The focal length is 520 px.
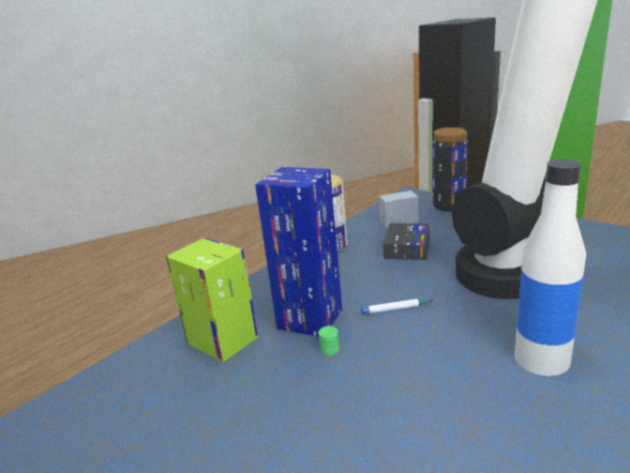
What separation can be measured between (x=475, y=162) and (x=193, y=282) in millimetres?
2364

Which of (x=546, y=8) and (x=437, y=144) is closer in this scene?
(x=546, y=8)

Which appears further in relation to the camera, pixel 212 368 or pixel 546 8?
pixel 212 368

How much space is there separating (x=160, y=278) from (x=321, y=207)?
2.098 metres

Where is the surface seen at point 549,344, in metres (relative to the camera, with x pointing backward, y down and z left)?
(-0.537, 0.115, -0.249)

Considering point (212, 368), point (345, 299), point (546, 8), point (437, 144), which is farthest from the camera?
point (437, 144)

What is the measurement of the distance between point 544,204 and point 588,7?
8.58 inches

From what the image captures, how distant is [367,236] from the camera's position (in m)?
0.920

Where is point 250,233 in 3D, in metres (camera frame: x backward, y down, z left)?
(-2.949, -0.018, 0.364)

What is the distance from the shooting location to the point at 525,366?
56.5cm

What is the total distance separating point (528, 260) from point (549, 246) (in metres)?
0.029

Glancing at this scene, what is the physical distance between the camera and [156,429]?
54.4 centimetres

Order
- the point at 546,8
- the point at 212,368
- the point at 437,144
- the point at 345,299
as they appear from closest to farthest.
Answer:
the point at 546,8, the point at 212,368, the point at 345,299, the point at 437,144

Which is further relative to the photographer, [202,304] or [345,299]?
[345,299]

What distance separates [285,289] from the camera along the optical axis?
0.650 meters

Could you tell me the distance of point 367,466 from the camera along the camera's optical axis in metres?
0.472

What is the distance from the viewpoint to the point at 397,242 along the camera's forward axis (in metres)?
0.823

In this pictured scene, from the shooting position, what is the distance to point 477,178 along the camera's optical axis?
9.075 feet

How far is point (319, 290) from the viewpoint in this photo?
0.630 metres

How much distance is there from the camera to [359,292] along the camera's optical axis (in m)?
0.751

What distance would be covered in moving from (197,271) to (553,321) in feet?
1.275

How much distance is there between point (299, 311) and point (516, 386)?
0.879 feet

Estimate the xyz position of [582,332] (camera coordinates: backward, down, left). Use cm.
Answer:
(-61.5, 11.7, -32.5)
